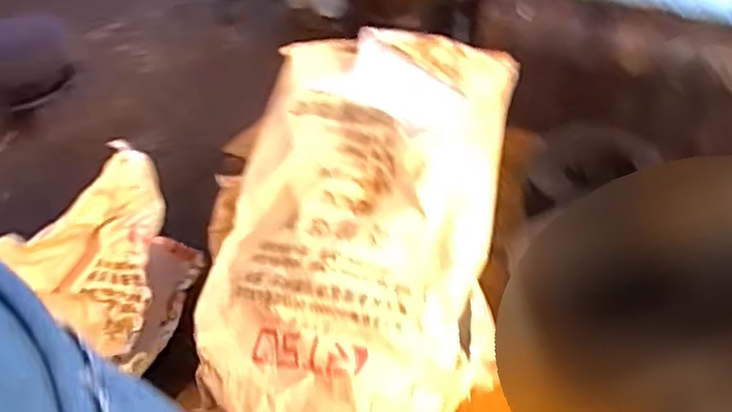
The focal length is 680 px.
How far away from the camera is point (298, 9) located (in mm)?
1731

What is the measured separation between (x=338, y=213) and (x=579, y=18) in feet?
2.238

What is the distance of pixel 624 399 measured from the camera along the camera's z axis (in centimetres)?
91.3

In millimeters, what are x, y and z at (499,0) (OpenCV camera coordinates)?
(255, -391, 1305)

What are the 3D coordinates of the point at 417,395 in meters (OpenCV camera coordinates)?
(0.060, 0.220, 0.783)

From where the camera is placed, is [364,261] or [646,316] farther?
[646,316]

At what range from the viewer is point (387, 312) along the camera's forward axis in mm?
799

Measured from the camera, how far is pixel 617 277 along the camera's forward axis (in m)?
1.009

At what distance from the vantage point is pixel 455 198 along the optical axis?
808mm

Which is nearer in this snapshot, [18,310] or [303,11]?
[18,310]

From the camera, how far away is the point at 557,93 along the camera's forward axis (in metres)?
1.298

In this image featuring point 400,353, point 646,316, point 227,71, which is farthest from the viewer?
point 227,71

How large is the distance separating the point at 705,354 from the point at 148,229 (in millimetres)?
817

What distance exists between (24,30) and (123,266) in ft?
2.439

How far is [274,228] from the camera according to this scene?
35.63 inches

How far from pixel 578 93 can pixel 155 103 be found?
92.0 centimetres

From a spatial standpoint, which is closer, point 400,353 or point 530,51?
point 400,353

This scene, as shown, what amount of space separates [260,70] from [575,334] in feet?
2.775

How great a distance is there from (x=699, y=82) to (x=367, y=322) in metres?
0.764

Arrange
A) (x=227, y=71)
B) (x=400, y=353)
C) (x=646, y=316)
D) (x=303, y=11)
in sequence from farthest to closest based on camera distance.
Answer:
(x=303, y=11), (x=227, y=71), (x=646, y=316), (x=400, y=353)

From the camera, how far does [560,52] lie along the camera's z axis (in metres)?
1.289

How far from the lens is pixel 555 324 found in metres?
1.020

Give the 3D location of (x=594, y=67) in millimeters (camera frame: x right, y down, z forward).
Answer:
(424, -256, 1261)
